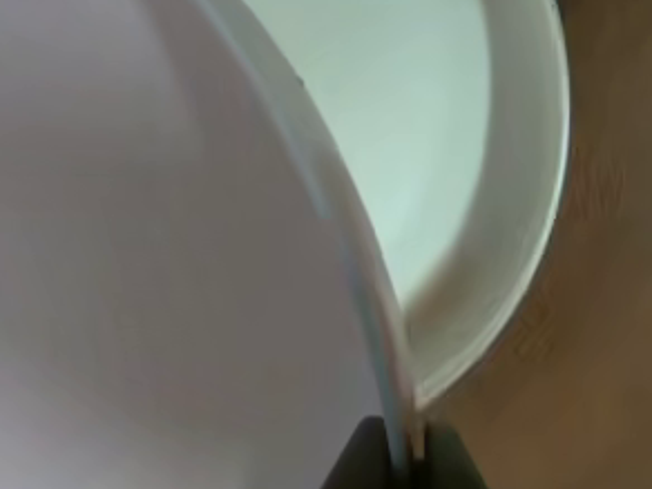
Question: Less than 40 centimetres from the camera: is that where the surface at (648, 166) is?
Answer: Yep

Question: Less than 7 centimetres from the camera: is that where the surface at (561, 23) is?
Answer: Nope

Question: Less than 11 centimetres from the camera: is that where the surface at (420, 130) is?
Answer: Nope

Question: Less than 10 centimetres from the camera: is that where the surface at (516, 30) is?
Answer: Nope

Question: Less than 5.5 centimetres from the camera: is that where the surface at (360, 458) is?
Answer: Nope

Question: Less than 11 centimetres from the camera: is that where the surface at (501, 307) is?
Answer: Nope

